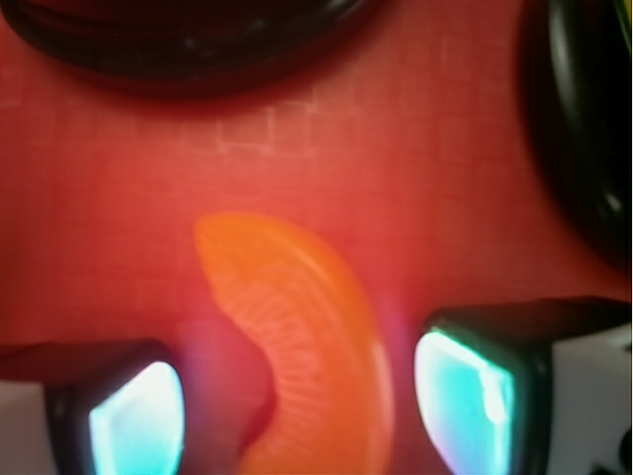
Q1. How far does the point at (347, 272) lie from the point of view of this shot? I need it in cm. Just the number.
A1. 6.2

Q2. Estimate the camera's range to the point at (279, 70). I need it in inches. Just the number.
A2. 2.3

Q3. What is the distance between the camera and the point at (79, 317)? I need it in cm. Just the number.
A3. 6.1

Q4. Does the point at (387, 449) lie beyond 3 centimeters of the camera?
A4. Yes.

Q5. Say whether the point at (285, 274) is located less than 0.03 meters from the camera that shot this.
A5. No.

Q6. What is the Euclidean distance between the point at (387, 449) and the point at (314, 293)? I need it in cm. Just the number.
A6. 3.6

